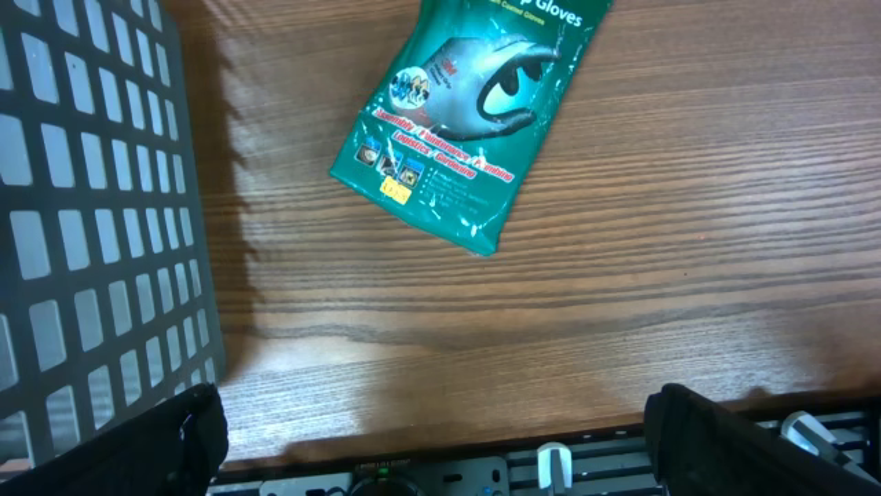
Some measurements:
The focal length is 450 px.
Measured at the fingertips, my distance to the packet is 26.6 centimeters.
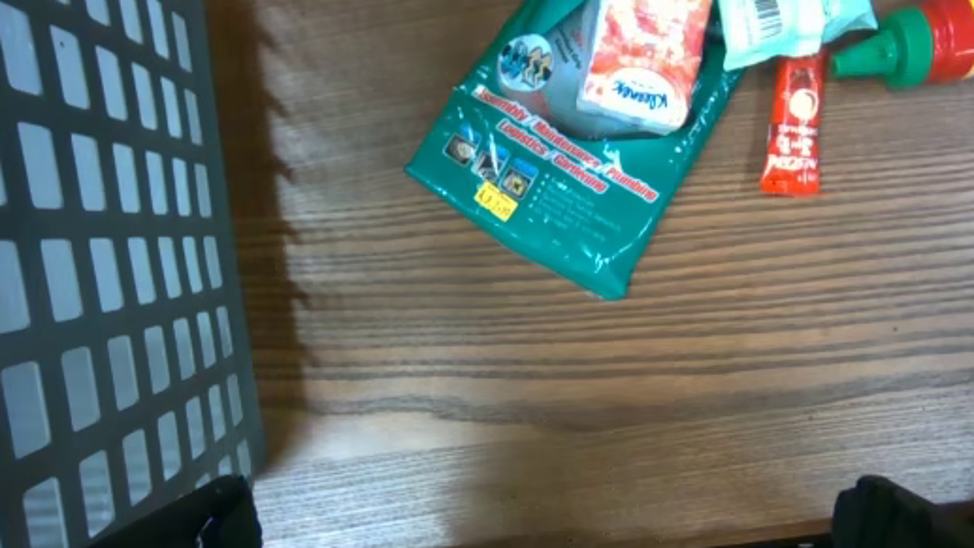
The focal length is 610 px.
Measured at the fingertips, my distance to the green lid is 32.7 centimeters.
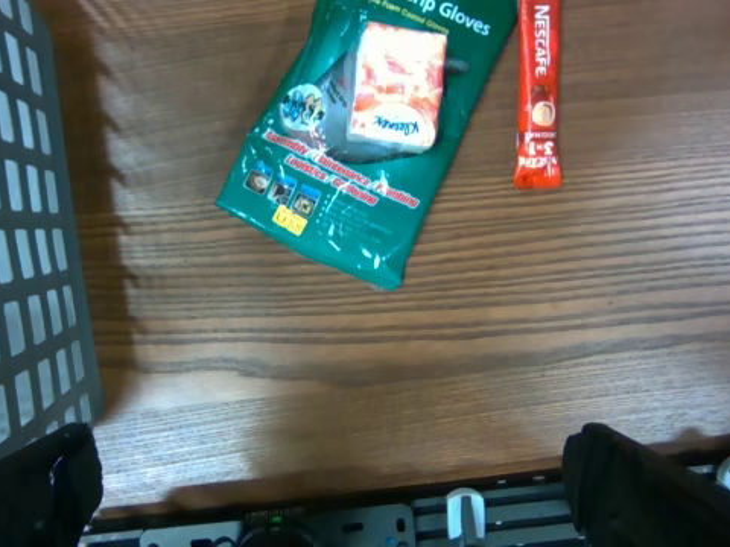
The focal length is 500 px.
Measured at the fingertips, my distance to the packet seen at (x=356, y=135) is 24.8 centimeters.
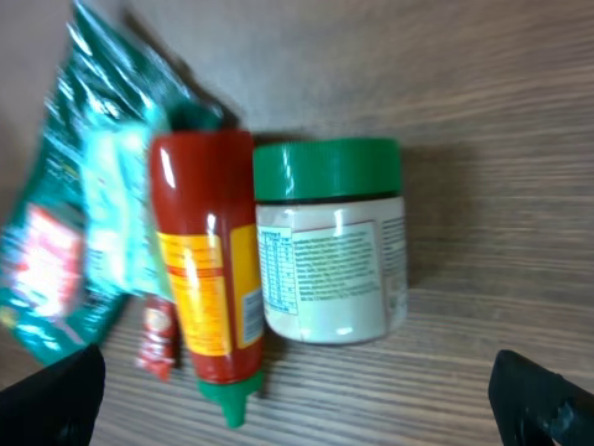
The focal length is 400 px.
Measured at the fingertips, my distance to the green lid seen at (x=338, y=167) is 8.3 centimeters.
